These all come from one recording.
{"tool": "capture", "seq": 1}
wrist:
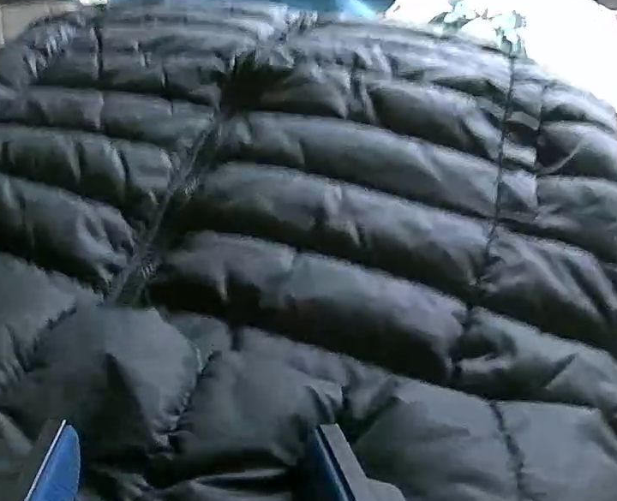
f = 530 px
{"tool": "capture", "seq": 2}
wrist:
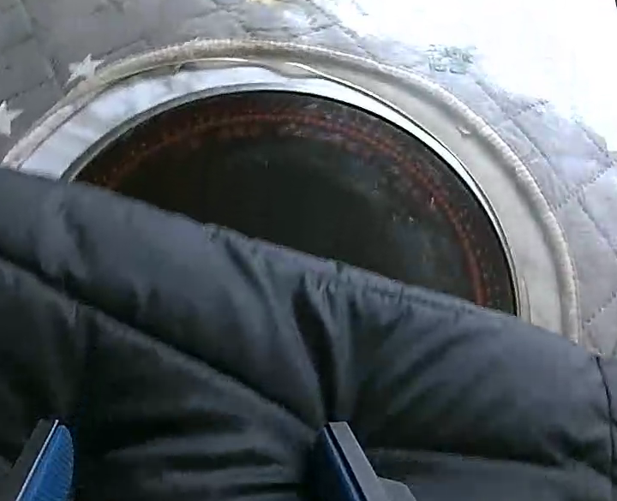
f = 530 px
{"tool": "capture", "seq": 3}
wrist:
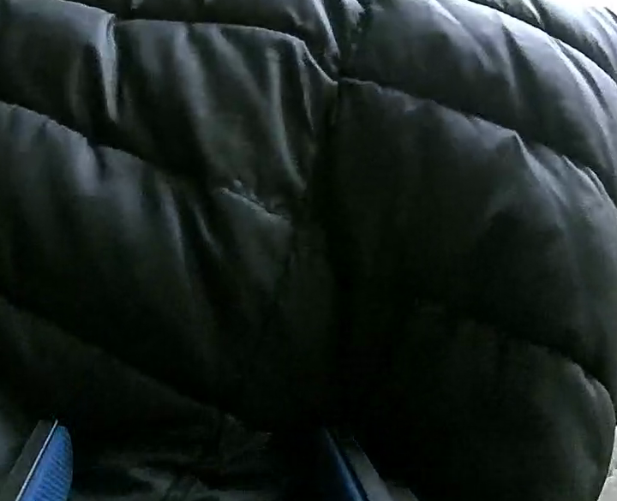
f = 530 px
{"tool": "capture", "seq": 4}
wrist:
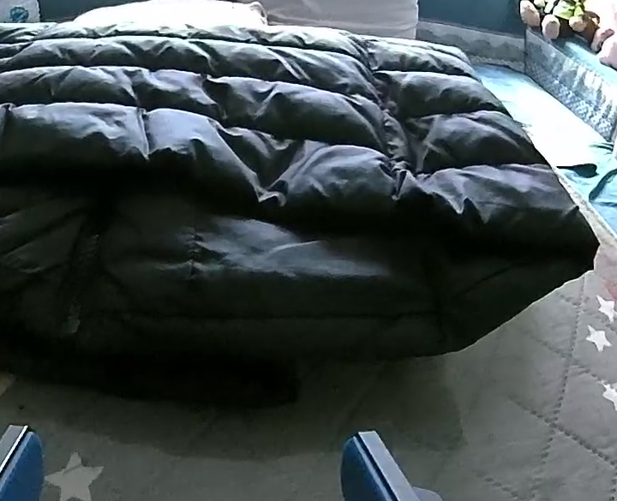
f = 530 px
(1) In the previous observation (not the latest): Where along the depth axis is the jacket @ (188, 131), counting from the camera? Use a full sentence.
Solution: The camera is separated from the jacket @ (188, 131) by 12.1 cm.
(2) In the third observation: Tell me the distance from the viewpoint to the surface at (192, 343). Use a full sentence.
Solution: From where the picture was taken, the surface at (192, 343) is about 11.3 cm away.
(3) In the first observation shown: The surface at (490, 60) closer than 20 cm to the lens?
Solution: no
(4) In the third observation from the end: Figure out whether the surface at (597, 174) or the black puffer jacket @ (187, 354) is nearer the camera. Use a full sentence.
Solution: Between the black puffer jacket @ (187, 354) and the surface at (597, 174), the one closer to the camera is the black puffer jacket @ (187, 354).
